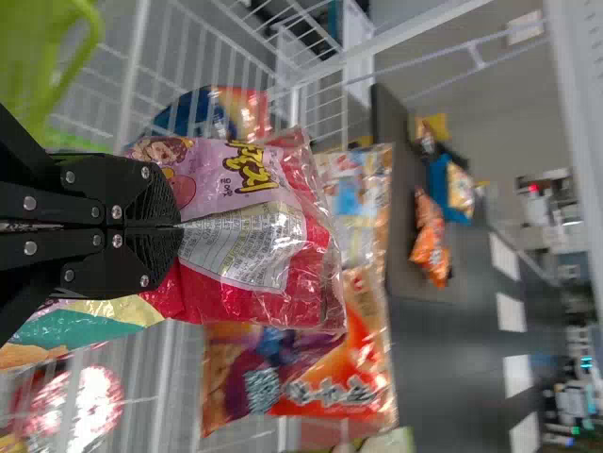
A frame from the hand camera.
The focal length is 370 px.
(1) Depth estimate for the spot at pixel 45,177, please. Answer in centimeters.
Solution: 10.5 centimeters.
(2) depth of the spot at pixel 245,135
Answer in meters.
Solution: 0.522 meters.
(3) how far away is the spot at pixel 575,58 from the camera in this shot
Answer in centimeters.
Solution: 34.3 centimeters.
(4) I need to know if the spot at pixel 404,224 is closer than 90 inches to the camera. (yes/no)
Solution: Yes.
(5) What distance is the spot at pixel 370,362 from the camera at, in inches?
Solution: 14.4 inches.
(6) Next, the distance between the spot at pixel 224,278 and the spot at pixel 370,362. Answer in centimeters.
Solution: 24.3 centimeters.
